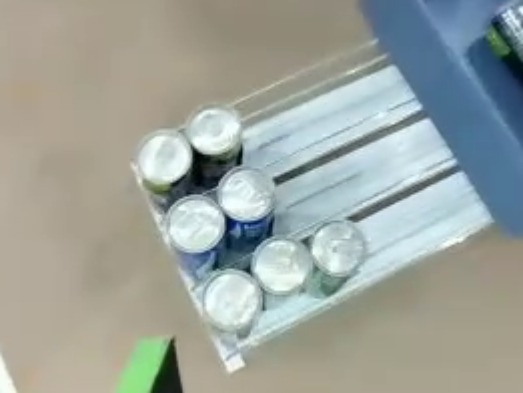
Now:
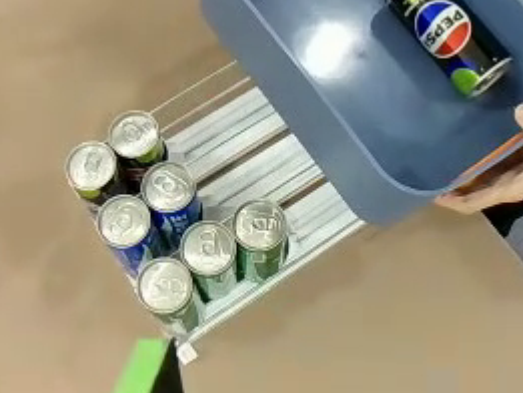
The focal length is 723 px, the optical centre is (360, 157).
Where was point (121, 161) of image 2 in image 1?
[196, 156]
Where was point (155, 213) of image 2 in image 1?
[229, 220]
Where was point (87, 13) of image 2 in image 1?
out of view
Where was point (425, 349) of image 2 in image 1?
[480, 388]
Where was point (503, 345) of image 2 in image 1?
out of view
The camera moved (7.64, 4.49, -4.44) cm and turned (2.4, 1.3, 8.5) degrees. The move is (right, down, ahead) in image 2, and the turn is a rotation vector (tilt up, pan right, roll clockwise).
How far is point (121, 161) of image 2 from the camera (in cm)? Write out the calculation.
In image 1: (196, 156)
Lens distortion: too large to triangulate
Depth by eye ≈ 70.6 cm
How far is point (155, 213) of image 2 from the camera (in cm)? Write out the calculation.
In image 1: (229, 220)
Lens distortion: too large to triangulate
Depth by eye ≈ 66.2 cm
